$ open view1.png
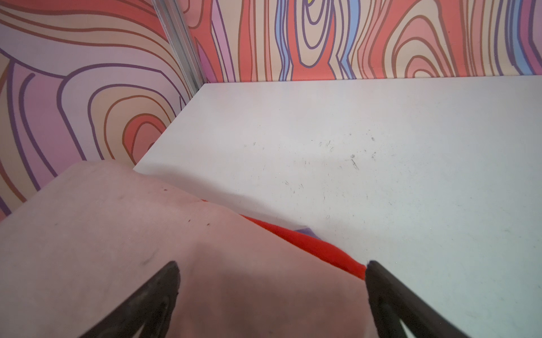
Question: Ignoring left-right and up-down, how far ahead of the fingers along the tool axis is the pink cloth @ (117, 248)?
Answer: 0.02 m

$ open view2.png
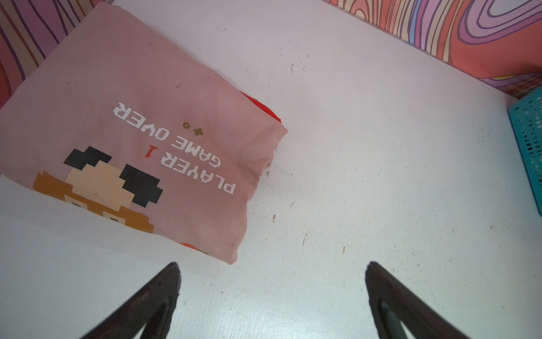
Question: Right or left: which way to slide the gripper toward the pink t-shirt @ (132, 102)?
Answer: left

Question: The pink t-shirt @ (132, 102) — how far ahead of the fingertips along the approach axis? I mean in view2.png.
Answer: 0.14 m

